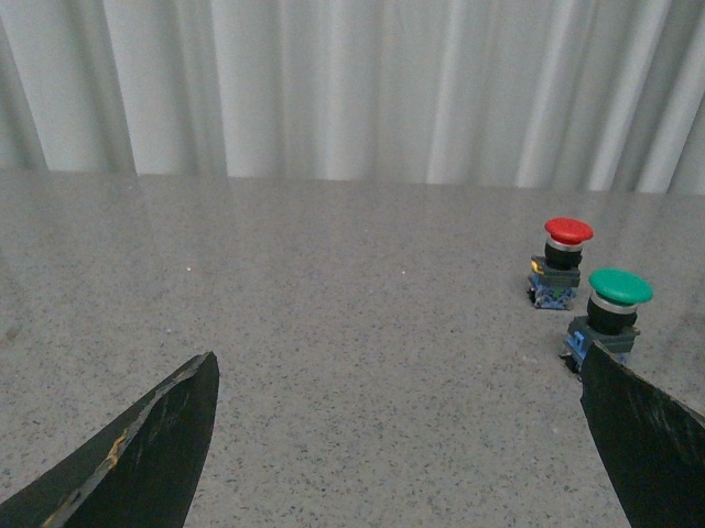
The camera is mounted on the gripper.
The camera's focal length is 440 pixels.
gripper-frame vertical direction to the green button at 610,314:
down
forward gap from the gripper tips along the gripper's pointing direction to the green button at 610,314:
16 cm
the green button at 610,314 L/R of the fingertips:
right
